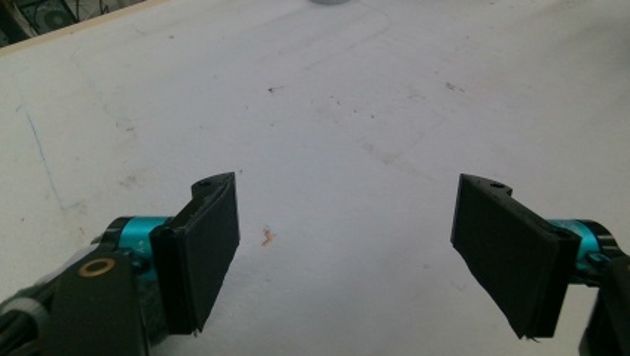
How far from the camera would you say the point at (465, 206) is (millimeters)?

Along the camera's viewing axis, the point at (465, 206) is 98mm out.

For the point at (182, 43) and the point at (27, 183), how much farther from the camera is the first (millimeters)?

The extra depth of the point at (182, 43) over the point at (27, 183) is 108mm.

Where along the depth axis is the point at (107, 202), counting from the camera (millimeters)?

In camera coordinates, the point at (107, 202) has a depth of 206mm.

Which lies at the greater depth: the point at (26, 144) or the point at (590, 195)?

Between the point at (26, 144) and the point at (590, 195), the greater distance from the camera belongs to the point at (26, 144).

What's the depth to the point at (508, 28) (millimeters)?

The depth of the point at (508, 28) is 310mm.

